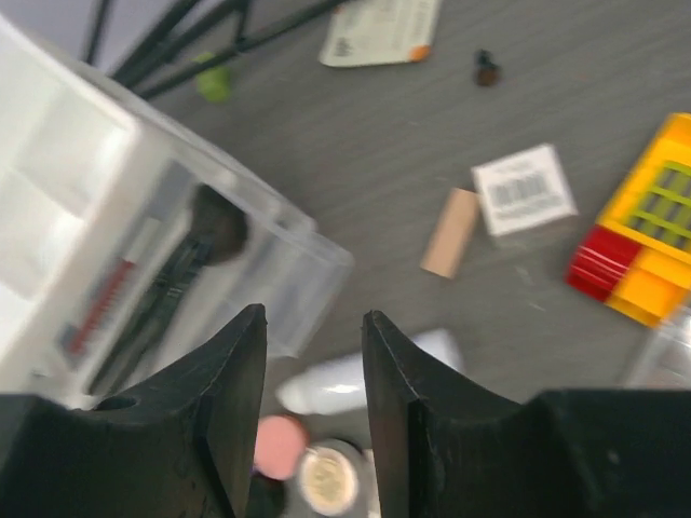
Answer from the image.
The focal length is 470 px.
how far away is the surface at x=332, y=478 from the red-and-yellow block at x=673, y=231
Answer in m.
approx. 0.319 m
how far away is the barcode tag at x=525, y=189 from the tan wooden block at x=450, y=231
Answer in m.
approx. 0.073 m
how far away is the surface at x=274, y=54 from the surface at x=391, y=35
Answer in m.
approx. 0.142 m
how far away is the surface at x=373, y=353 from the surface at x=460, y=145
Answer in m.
approx. 0.346 m
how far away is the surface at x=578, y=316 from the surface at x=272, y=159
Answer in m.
approx. 0.330 m
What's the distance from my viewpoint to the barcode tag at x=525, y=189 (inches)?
approx. 13.7 in
